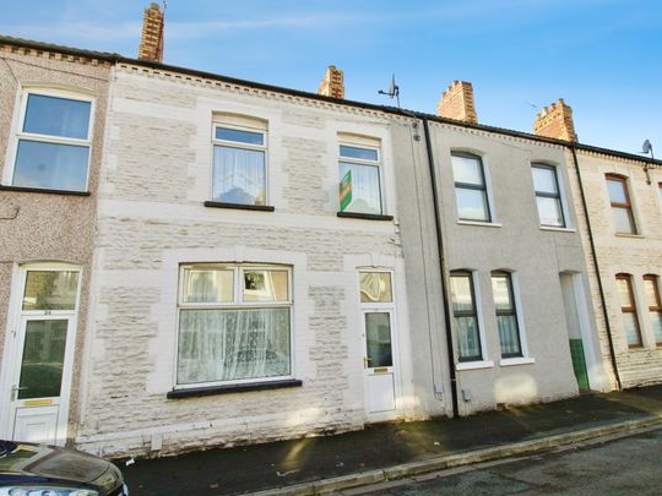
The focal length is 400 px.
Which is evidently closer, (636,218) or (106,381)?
(106,381)

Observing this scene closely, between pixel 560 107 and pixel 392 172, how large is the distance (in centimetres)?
765

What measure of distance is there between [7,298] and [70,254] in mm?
1094

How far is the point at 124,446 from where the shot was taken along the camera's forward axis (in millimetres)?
6489

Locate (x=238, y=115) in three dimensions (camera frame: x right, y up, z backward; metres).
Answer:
(-2.01, 2.88, -8.70)

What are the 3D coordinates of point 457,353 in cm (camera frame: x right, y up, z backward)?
(298, -247, -935)

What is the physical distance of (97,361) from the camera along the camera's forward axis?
6640 millimetres

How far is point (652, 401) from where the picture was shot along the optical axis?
30.6 feet

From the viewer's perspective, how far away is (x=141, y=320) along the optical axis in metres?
7.02

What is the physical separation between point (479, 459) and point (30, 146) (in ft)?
31.1

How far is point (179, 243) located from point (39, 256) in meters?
2.19

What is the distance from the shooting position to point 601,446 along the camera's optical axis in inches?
263

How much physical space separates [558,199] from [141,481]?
1228 centimetres

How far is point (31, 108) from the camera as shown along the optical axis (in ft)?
24.7

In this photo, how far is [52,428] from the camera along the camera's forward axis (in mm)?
6466

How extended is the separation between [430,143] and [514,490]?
7.83 metres

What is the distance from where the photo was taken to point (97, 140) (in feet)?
25.0

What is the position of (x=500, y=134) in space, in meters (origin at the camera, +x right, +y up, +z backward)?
(4.82, 3.24, -11.22)

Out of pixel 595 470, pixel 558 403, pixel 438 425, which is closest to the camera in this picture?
pixel 595 470

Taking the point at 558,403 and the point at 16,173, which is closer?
the point at 16,173

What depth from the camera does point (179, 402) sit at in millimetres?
6936

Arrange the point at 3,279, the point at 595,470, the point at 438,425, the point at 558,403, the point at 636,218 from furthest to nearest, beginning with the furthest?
the point at 636,218
the point at 558,403
the point at 438,425
the point at 3,279
the point at 595,470
